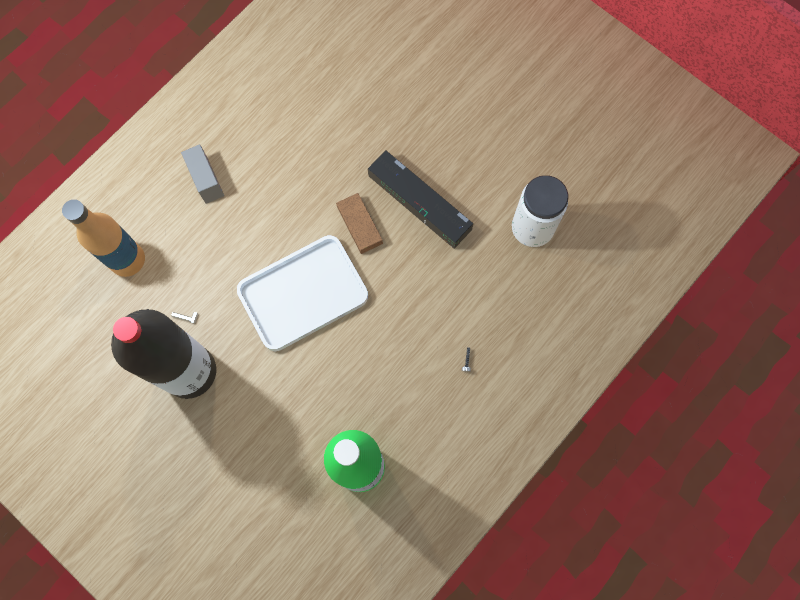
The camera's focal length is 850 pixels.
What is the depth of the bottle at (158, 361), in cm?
113.8
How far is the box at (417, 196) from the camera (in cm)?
142.2
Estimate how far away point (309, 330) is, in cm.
134.2
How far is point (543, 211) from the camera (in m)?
1.254
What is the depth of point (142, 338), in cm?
106.7
